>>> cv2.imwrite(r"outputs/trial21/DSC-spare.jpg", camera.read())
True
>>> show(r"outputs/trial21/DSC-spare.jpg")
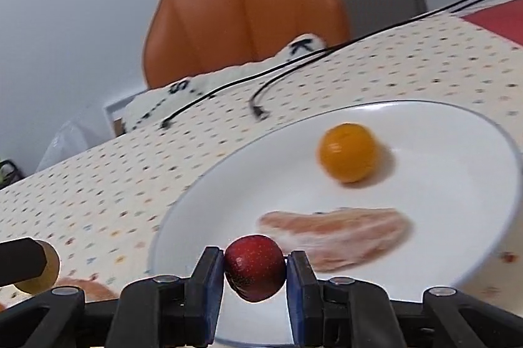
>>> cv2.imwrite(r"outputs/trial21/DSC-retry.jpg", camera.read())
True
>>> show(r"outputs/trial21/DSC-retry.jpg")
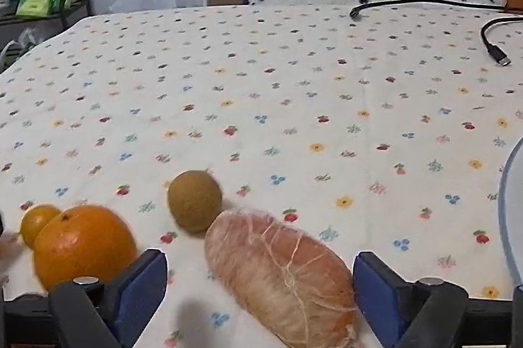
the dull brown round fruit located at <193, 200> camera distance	20.0 centimeters
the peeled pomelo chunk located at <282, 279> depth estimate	16.2 centimeters
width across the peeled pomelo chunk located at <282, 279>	3.7 centimeters
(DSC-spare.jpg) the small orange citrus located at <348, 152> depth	28.8 centimeters
